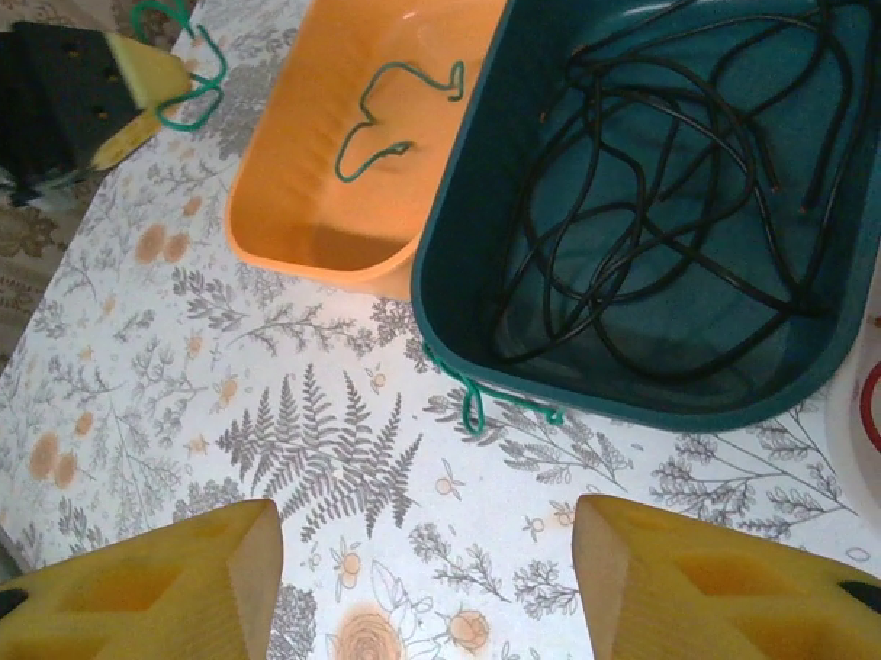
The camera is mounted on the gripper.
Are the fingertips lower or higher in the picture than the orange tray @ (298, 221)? lower
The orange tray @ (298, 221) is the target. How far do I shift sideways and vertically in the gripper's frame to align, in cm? left: 8.3 cm, then down: 3.7 cm
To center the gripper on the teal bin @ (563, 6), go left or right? right
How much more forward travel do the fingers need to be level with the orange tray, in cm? approx. 31.0 cm
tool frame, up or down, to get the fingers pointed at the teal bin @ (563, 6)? up
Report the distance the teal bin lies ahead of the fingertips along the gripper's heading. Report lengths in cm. approx. 27.4 cm
